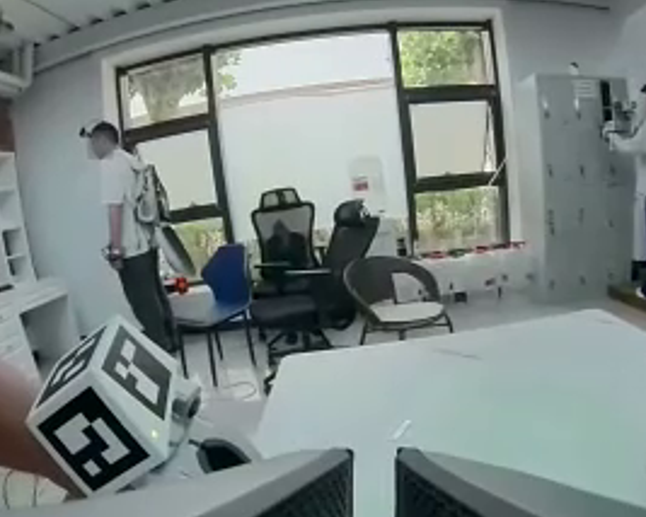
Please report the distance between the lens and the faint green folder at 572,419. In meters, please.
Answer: roughly 0.369 m
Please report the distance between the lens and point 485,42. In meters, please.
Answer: roughly 2.937 m
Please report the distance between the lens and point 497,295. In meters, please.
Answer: roughly 2.884 m
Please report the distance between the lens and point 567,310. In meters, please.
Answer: roughly 2.463 m
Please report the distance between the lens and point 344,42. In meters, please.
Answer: roughly 3.054 m
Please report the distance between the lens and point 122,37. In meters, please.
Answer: roughly 2.822 m
